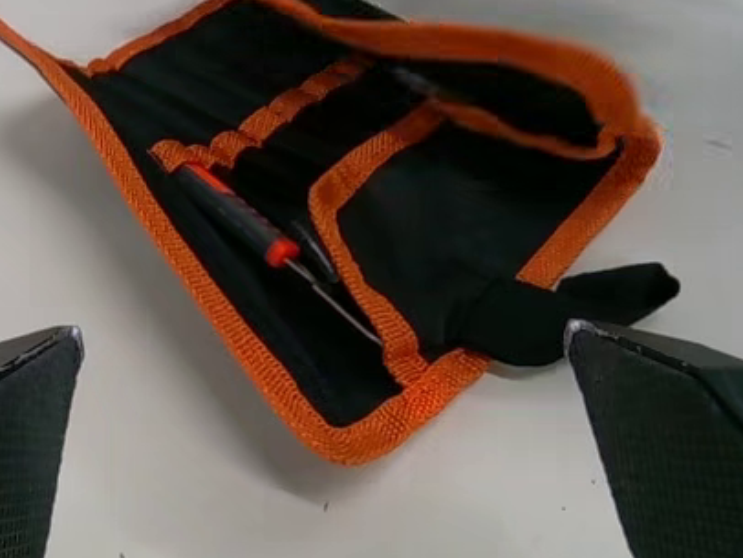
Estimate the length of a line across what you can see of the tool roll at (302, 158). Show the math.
True span ≈ 10.5 cm
Opposite edges: (170, 260), (473, 28)
Apparent span = √((473 - 170)² + (260 - 28)²) = 382 px
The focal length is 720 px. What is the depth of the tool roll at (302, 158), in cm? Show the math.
Depth = focal length · true span / apparent span = 720 · 10.5 / 382 = 19.8 cm
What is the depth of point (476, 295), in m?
0.186
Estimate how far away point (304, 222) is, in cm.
20.3
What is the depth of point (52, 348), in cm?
9.2
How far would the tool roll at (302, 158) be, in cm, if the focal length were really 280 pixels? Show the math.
Depth = focal length · true span / apparent span = 280 · 10.5 / 382 = 7.7 cm
